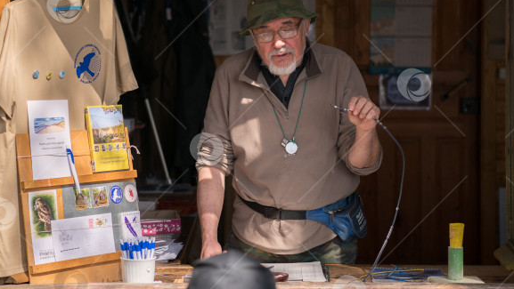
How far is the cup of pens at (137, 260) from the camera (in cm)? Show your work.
Opposite edges: (138, 237), (138, 283)
True size: about 19.0 cm
Size in pixels = 283 - 237 = 46 px
Focal length: about 750 px
Depth = focal length * true size / size in pixels = 750 * 19.0 / 46 = 309.8 cm
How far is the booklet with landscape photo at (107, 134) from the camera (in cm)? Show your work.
Opposite edges: (104, 105), (111, 171)
True size: about 29.1 cm
Size in pixels = sqrt((111 - 104)^2 + (171 - 105)^2) = 66 px
Depth = focal length * true size / size in pixels = 750 * 29.1 / 66 = 330.7 cm
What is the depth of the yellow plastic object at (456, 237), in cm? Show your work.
Opposite edges: (456, 222), (456, 248)
True size: about 10.6 cm
Size in pixels = 248 - 222 = 26 px
Depth = focal length * true size / size in pixels = 750 * 10.6 / 26 = 305.8 cm
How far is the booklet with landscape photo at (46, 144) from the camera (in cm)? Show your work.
Opposite edges: (47, 100), (52, 178)
True size: about 33.1 cm
Size in pixels = sqrt((52 - 47)^2 + (178 - 100)^2) = 78 px
Depth = focal length * true size / size in pixels = 750 * 33.1 / 78 = 318.3 cm
